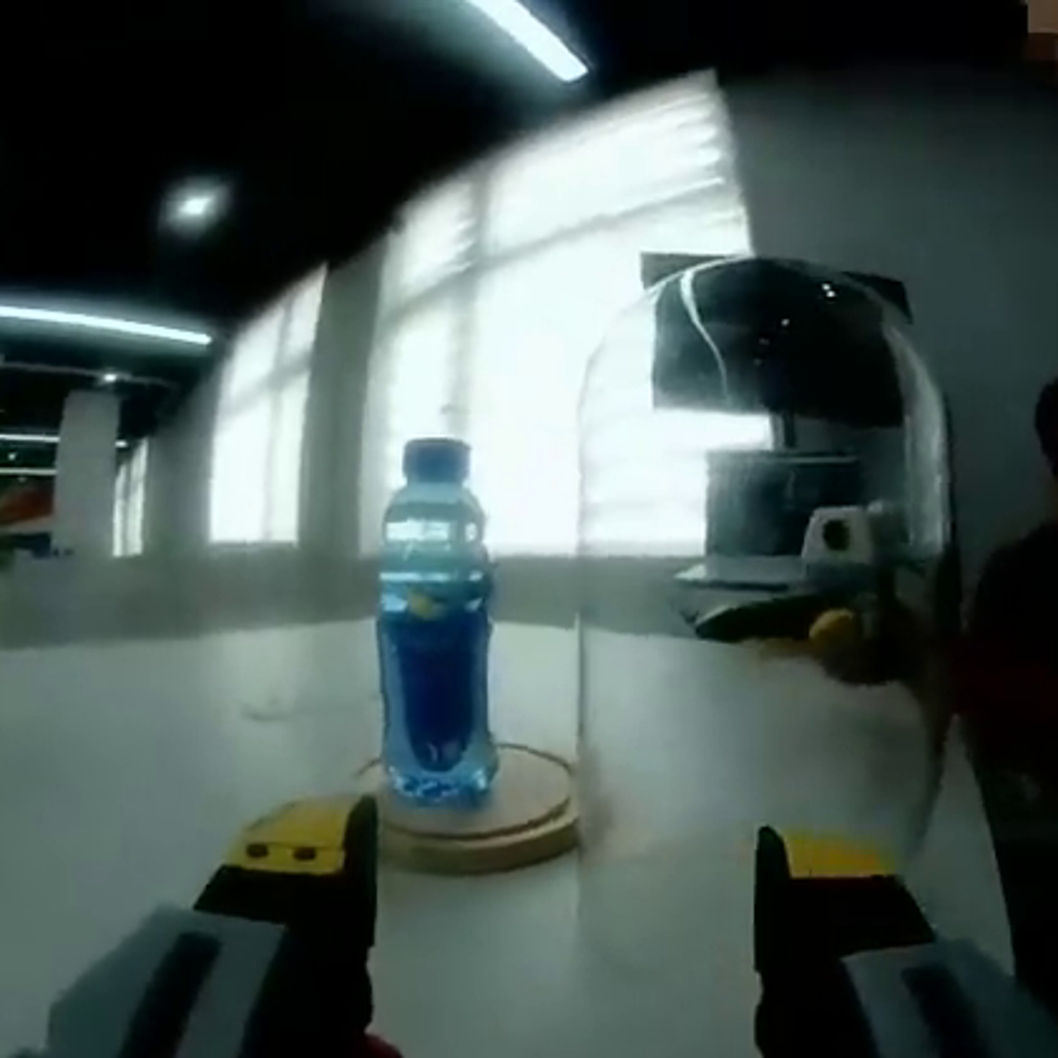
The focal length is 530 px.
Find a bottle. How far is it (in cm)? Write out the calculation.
Position in the image: (436, 576)
Opposite edges: (377, 624), (490, 621)
Size in pixels = √((490 − 377)² + (624 − 621)²) = 113 px
Actual size ≈ 6.4 cm
Depth = focal length × actual size ÷ size in pixels = 530 × 6.4 ÷ 113 = 30.0 cm
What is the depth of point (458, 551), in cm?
27.7
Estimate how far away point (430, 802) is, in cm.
28.9
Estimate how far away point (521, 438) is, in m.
1.81
